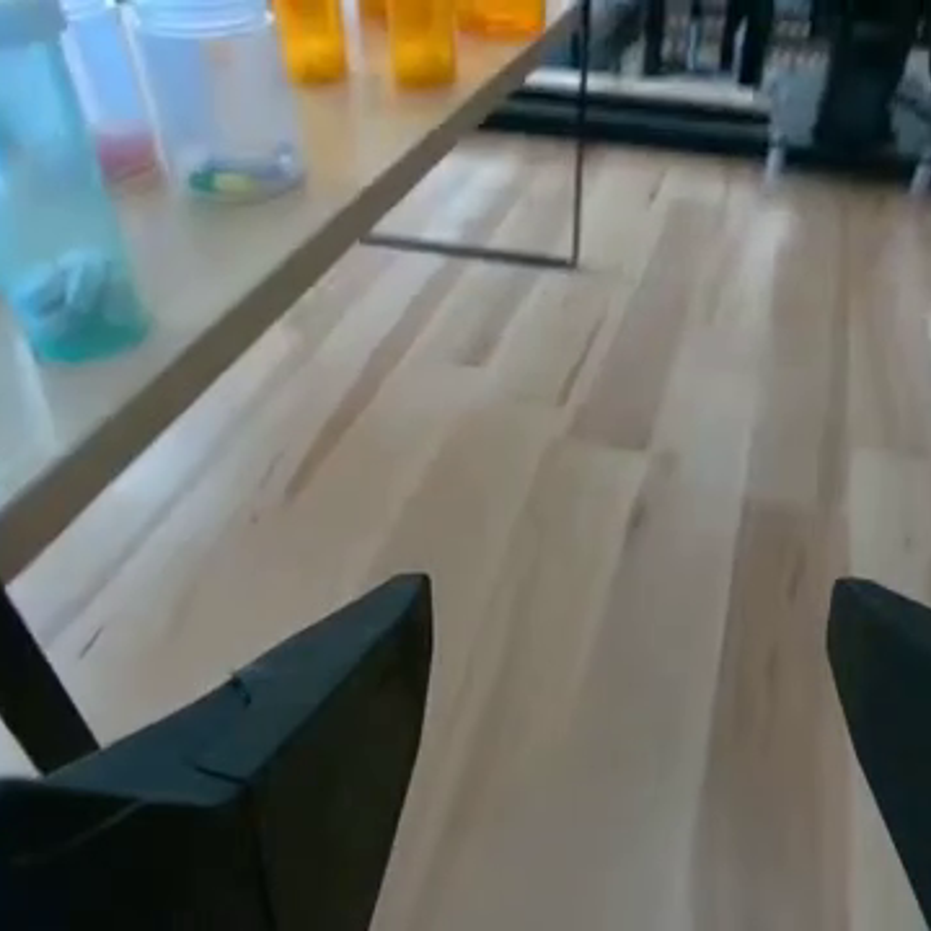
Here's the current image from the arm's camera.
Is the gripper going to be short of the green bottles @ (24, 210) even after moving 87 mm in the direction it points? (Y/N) N
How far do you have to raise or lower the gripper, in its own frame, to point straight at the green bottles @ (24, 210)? up by 49 mm
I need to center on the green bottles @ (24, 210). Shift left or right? left
